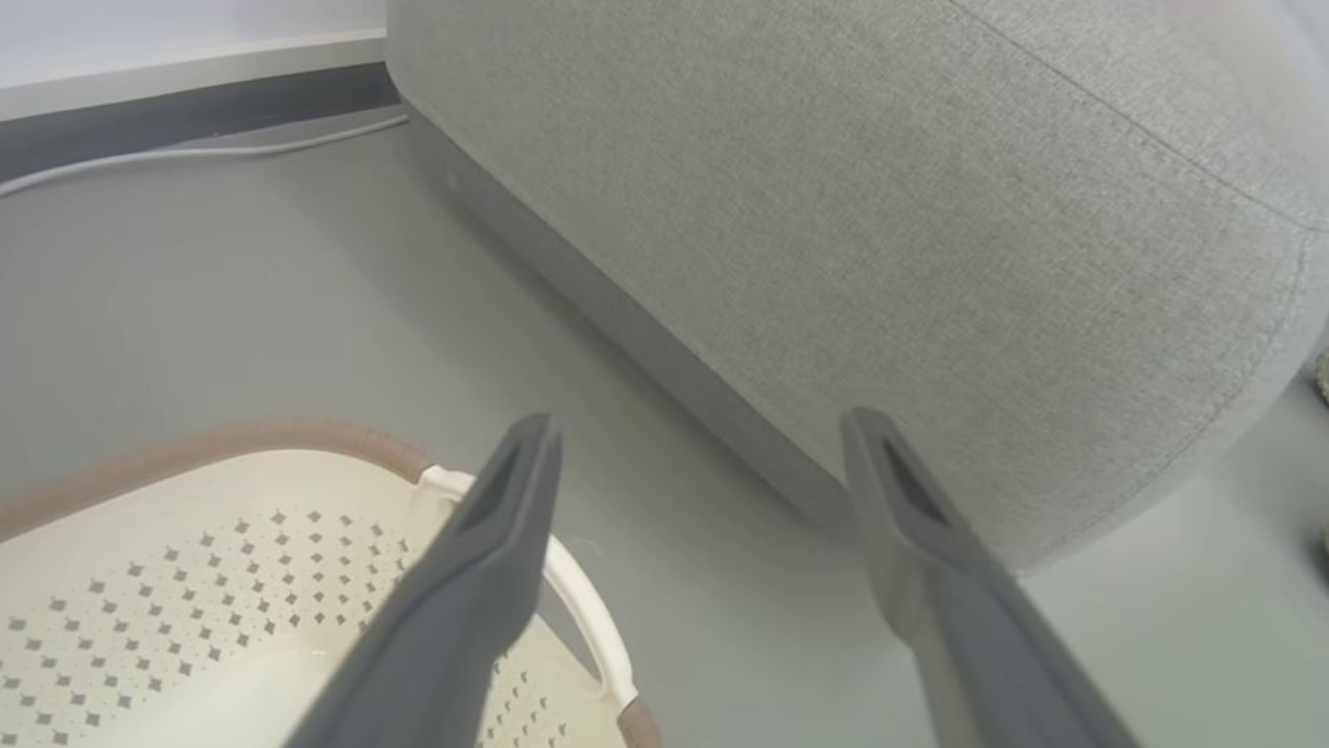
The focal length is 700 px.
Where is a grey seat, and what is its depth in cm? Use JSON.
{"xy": [915, 147], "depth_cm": 28.9}
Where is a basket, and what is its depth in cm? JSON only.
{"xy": [154, 637], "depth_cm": 27.5}
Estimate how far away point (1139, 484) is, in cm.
31.3
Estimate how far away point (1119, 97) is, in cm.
26.8
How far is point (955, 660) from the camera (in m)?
0.066
